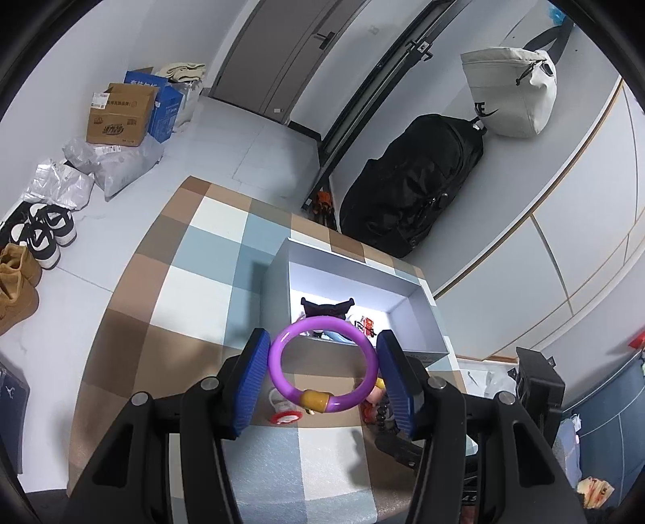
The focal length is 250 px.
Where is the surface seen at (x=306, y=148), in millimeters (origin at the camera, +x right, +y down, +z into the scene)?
(-132, -1093, 1961)

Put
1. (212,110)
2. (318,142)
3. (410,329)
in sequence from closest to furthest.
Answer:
(410,329) → (212,110) → (318,142)

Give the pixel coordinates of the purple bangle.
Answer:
(325,363)

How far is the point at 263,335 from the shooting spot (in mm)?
112

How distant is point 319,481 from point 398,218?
21.60 inches

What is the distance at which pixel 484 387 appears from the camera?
111.3 centimetres

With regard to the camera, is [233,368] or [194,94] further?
[194,94]

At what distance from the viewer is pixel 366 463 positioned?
17.2 centimetres

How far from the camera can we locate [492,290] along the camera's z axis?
1.887 feet

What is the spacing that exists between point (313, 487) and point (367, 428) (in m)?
0.079

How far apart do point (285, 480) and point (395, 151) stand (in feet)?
2.256

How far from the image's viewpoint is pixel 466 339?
0.801m

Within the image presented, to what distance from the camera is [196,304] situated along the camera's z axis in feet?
0.638

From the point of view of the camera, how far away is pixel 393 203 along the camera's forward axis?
55.5 centimetres

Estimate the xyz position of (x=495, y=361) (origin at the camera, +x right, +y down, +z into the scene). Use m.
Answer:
(1.016, 0.506, 1.132)

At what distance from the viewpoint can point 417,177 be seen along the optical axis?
50.1 centimetres

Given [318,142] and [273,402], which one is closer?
[273,402]

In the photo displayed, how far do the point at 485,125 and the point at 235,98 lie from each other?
91.80 inches
